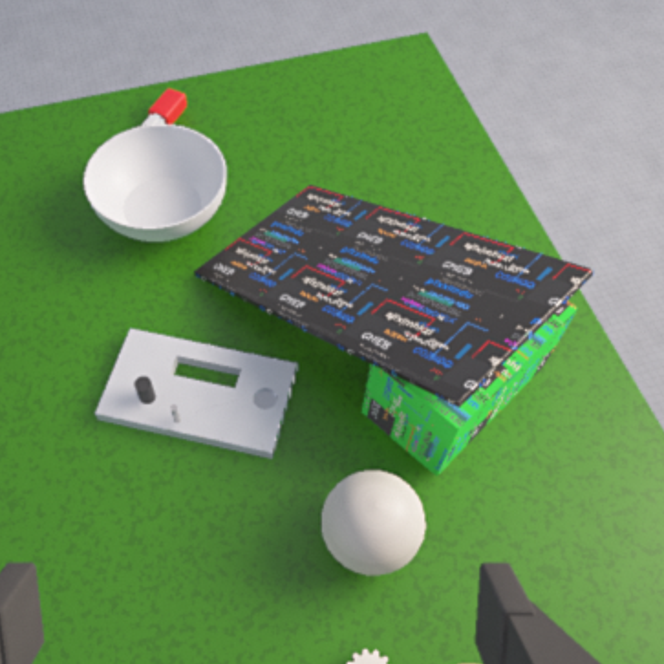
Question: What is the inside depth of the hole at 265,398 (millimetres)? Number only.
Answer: 5

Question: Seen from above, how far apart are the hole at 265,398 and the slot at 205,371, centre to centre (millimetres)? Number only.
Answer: 43

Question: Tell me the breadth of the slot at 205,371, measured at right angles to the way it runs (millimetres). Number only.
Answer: 15

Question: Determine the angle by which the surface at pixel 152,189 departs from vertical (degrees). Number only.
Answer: 89

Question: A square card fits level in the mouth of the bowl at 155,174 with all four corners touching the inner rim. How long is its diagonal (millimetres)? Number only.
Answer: 97

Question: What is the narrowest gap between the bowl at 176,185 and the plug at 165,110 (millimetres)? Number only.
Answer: 32

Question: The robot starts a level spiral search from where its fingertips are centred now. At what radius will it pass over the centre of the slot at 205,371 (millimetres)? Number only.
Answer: 208

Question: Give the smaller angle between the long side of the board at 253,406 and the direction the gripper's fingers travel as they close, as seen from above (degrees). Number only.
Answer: 13

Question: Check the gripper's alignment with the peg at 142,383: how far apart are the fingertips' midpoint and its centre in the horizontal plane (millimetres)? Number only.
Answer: 202

